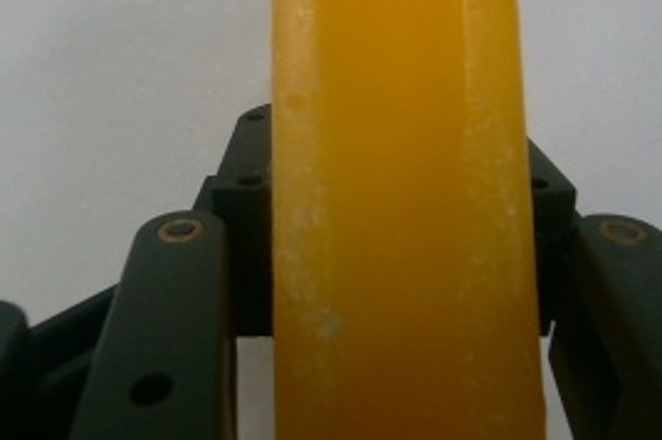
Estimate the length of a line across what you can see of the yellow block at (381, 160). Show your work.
True size ≈ 3.4 cm
Edge pixels: (276, 161), (526, 159)
Size in the image = √((526 - 276)² + (161 - 159)²) = 250 px
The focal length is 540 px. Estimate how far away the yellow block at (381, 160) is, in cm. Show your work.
Depth = focal length × true size / size in the image = 540 × 3.4 / 250 = 7.3 cm
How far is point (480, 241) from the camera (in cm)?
7.0
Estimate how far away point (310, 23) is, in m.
0.07
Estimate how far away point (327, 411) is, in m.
0.07
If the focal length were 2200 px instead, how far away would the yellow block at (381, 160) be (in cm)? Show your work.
Depth = focal length × true size / size in the image = 2200 × 3.4 / 250 = 29.9 cm
